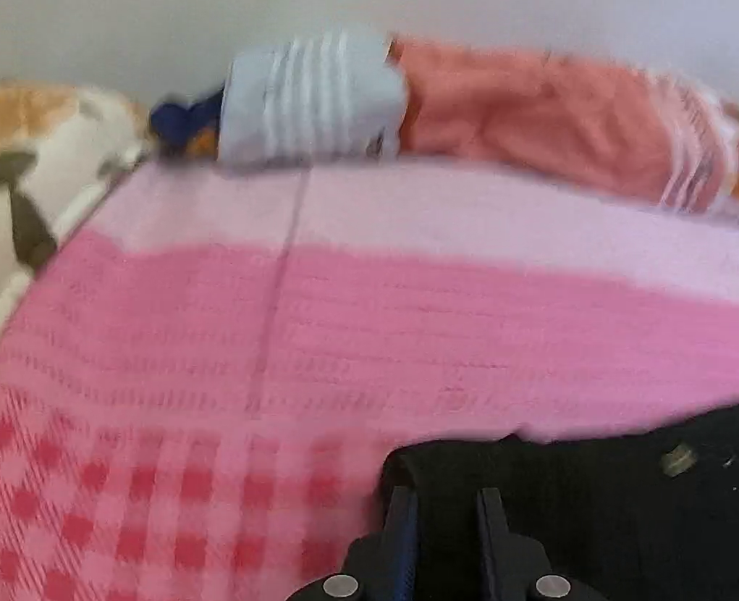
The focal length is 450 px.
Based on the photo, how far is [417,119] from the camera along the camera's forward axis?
1.196 feet

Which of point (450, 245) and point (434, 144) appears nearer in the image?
point (450, 245)

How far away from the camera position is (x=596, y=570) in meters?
0.100

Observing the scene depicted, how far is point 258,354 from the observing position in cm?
21.1

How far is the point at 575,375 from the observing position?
21.2 centimetres

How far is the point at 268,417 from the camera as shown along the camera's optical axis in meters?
0.184

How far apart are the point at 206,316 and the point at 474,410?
14.6cm

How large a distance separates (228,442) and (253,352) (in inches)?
1.97

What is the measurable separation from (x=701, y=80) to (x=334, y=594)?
0.701 meters

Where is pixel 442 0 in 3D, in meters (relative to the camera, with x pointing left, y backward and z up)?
(-0.063, -0.418, 0.343)

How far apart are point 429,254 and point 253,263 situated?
0.358 ft

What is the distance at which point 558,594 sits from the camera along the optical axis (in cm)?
6.1

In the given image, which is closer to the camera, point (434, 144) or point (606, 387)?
point (606, 387)

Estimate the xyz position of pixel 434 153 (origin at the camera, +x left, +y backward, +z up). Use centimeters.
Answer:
(-5.5, -39.4, 13.6)

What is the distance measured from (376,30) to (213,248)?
1.089ft

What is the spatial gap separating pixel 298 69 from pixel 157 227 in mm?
183

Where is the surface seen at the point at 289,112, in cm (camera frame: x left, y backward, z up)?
(6.9, -34.2, 15.5)

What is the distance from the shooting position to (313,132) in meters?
0.347

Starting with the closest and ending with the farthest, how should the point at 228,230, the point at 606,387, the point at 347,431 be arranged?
the point at 347,431, the point at 606,387, the point at 228,230

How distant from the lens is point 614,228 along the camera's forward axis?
0.344 m

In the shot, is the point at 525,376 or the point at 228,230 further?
the point at 228,230

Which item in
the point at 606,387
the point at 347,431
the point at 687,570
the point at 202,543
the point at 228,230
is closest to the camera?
the point at 687,570

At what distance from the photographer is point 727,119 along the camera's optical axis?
37.4 cm
